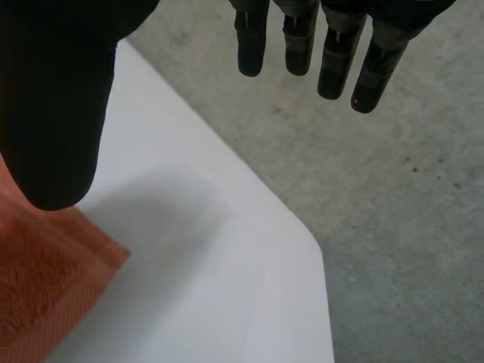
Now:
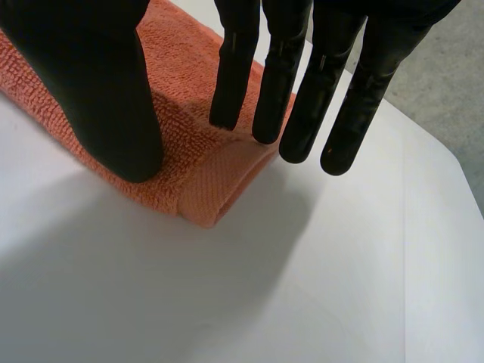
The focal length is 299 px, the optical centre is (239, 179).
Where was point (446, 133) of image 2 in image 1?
[315, 222]
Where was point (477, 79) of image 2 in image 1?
[342, 178]
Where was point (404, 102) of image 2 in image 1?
[280, 187]
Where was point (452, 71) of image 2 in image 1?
[323, 166]
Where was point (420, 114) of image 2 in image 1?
[293, 201]
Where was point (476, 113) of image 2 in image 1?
[340, 209]
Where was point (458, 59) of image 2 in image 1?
[328, 157]
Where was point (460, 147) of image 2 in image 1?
[325, 237]
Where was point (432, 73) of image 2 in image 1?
[306, 165]
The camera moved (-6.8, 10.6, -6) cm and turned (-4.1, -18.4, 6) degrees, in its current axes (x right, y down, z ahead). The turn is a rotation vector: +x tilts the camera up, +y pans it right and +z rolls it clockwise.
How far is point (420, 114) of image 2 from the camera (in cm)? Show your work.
In image 1: (293, 201)
Lens distortion: small
With the camera's turn undone = (293, 201) rotated by (4.1, 18.4, -6) degrees = (403, 169)
Parallax in y = 169 − 114 = 55 px
Pixels from centre = 169 − 179 = -10 px
Depth = (focal length × move down − pixels from centre × move ahead) ÷ parallax = (299 × 10.6 − (-10) × (-6)) ÷ 55 = (3169.4 − 60) ÷ 55 = 3109.4 ÷ 55 = 56.5 cm
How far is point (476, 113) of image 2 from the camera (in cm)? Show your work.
In image 1: (340, 209)
Lens distortion: small
With the camera's turn undone = (340, 209) rotated by (4.1, 18.4, -6) degrees = (466, 173)
Parallax in y = 173 − 113 = 60 px
Pixels from centre = 173 − 179 = -6 px
Depth = (focal length × move down − pixels from centre × move ahead) ÷ parallax = (299 × 10.6 − (-6) × (-6)) ÷ 60 = (3169.4 − 36) ÷ 60 = 3133.4 ÷ 60 = 52.2 cm
